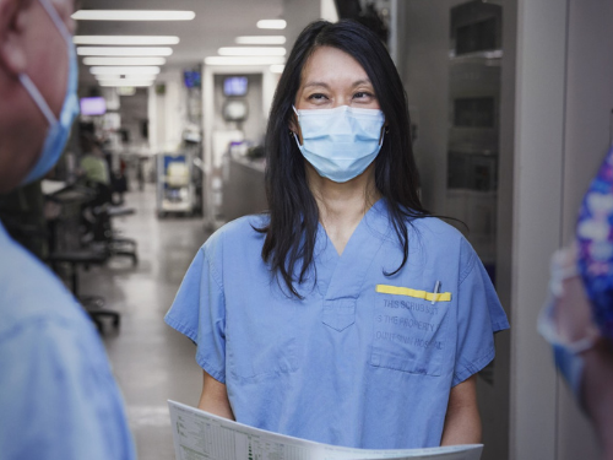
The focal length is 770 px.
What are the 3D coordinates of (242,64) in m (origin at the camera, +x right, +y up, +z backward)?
(-1.11, 2.84, -13.11)

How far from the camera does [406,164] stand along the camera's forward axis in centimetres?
158

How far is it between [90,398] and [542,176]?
1620 mm

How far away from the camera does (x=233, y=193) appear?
969cm

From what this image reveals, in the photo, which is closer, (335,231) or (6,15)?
(6,15)

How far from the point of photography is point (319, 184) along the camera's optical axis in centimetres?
160

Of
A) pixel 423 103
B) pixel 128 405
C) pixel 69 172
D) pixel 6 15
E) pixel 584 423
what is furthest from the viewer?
pixel 69 172

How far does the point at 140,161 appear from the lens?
19.8m

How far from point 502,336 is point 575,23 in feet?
2.96

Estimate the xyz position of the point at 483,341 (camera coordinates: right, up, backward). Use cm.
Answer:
(34, -21, -149)

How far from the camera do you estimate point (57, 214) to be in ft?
22.3

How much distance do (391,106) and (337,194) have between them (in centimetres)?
21

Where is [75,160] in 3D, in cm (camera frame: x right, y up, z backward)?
(-312, 94, -1022)

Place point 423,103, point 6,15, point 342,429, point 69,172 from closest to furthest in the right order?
point 6,15, point 342,429, point 423,103, point 69,172

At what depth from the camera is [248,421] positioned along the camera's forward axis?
55.5 inches

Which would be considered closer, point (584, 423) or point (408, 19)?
point (584, 423)

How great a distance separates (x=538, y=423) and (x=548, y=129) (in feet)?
2.53

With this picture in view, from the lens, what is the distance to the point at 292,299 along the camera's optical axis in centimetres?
145

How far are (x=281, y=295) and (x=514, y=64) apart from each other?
1.00 m

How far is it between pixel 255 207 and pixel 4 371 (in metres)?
6.77

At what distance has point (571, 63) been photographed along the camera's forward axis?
1938mm

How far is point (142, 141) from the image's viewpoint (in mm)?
25991

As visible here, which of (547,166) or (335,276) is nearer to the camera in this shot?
(335,276)
